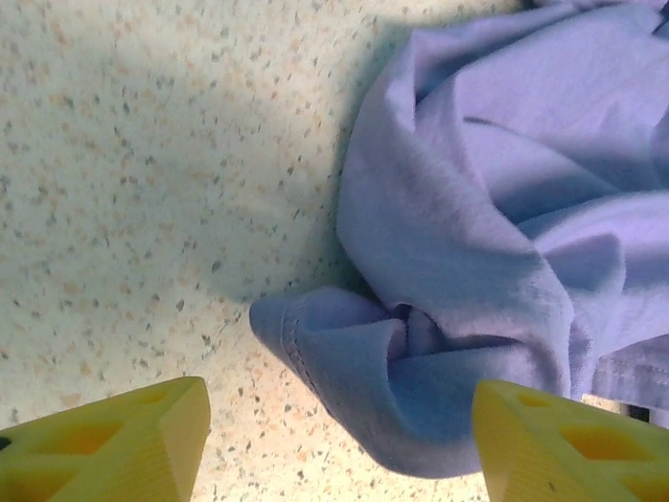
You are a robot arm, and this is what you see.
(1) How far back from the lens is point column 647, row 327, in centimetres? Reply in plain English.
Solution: In this image, the depth of point column 647, row 327 is roughly 19.0 centimetres.
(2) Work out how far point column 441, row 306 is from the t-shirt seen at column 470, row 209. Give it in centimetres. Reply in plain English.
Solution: The distance separating point column 441, row 306 and the t-shirt seen at column 470, row 209 is roughly 3.5 centimetres.
